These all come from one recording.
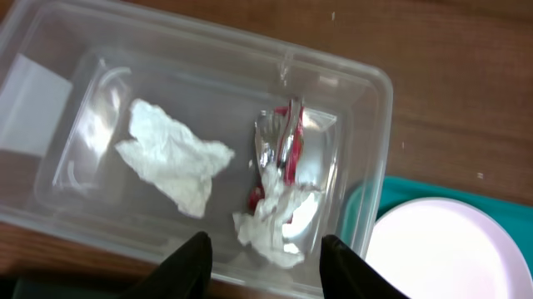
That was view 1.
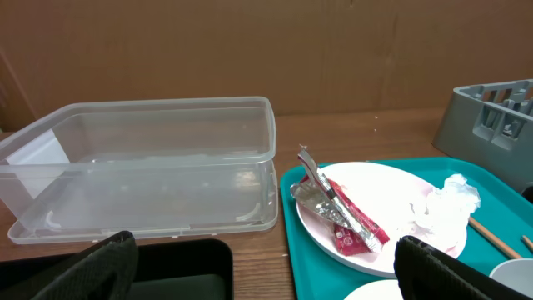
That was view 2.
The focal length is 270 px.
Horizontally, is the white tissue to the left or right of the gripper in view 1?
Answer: left
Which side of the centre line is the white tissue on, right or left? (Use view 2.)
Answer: right
